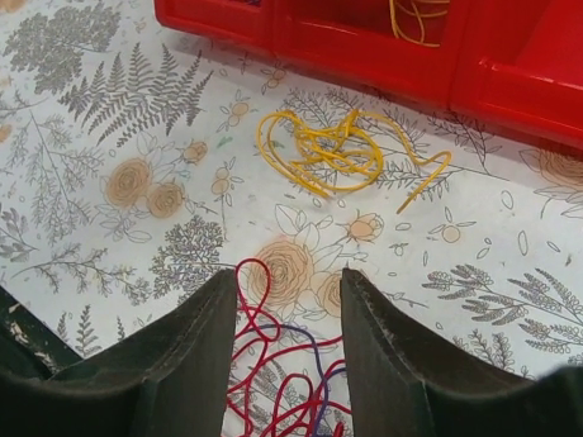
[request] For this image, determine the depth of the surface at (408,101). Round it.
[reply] 30 cm
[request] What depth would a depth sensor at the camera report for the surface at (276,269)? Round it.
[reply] 29 cm
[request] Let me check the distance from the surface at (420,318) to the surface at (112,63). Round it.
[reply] 34 cm
